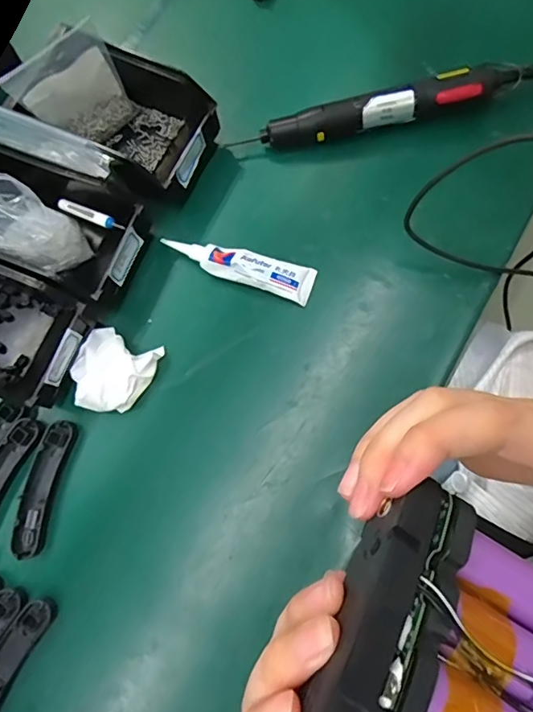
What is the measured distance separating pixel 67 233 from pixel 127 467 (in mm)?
231

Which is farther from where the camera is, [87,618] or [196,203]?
[196,203]

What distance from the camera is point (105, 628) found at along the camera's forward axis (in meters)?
0.43

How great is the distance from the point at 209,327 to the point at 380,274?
176 mm

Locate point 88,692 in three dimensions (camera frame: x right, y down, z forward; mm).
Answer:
(-152, 289, 424)

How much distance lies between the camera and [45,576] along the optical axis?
451 mm

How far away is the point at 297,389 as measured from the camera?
0.46 meters

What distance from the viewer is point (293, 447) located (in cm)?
44.9

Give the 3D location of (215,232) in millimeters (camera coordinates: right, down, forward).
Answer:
(-52, -127, 510)

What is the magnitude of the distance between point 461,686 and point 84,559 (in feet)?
1.28

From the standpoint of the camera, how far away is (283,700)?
0.14m

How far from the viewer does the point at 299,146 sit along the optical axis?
1.675ft

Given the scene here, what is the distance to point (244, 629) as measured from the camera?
0.41 m

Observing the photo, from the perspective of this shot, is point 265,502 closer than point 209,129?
Yes

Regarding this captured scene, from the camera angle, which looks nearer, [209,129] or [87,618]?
[87,618]

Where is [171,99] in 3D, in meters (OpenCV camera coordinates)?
(-0.098, -0.267, 0.518)

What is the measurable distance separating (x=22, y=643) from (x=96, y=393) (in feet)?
0.73

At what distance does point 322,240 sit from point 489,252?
160 mm

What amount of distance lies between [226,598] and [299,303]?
0.897ft

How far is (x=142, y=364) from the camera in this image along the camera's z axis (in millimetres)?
462

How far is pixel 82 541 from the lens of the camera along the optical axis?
45.4cm
